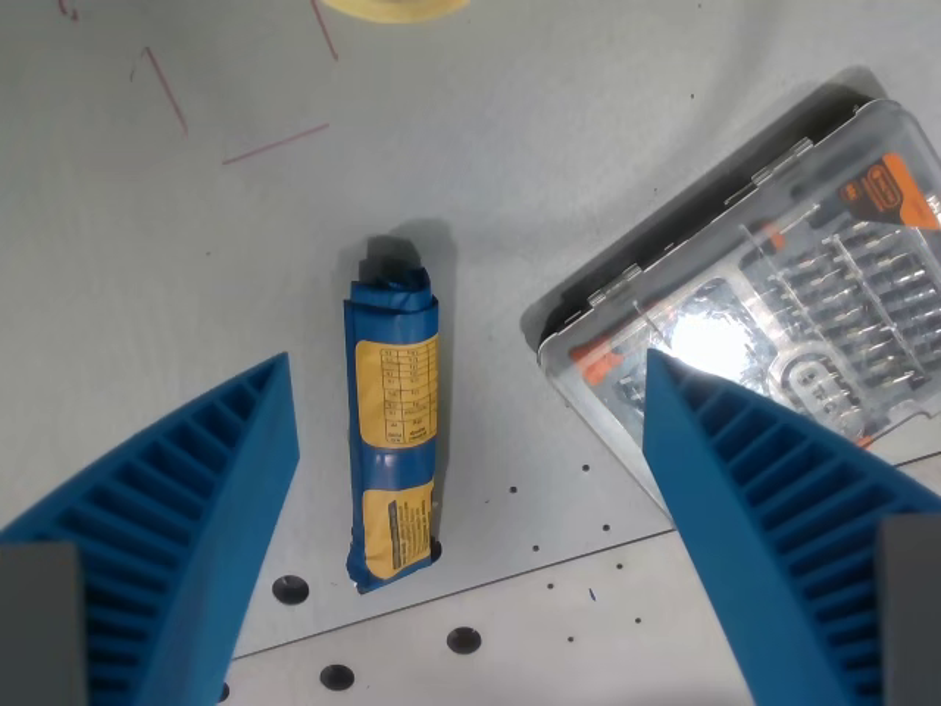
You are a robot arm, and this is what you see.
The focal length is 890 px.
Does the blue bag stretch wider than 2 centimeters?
yes
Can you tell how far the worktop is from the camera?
about 36.3 centimeters
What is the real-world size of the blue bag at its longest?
about 14.7 centimeters
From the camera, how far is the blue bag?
about 37.9 centimeters
